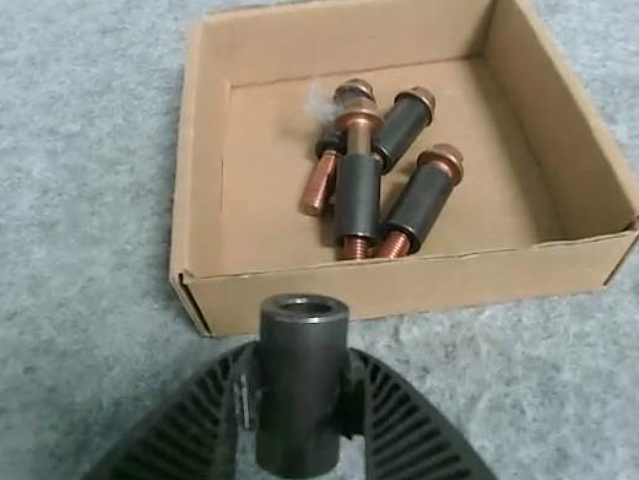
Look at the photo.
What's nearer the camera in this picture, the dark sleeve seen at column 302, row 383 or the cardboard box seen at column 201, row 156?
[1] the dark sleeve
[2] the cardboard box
[1] the dark sleeve
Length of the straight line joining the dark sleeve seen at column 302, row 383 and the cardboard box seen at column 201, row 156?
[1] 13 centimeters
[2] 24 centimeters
[1] 13 centimeters
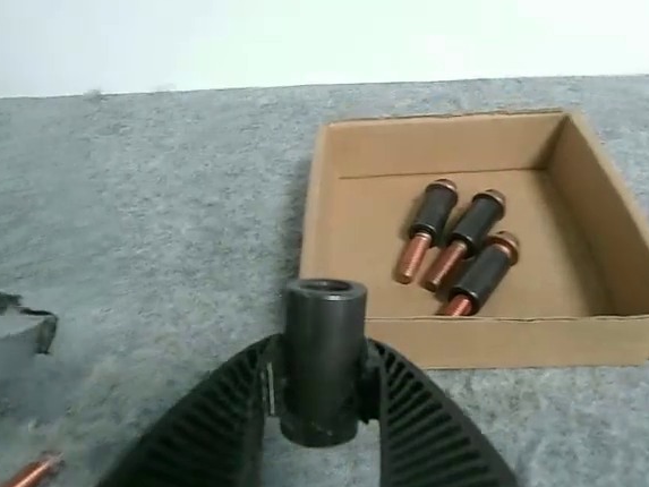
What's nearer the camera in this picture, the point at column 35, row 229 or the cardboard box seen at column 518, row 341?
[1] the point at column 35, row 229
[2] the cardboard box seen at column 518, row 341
[2] the cardboard box seen at column 518, row 341
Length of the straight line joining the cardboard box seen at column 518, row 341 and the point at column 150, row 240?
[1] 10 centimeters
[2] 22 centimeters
[2] 22 centimeters
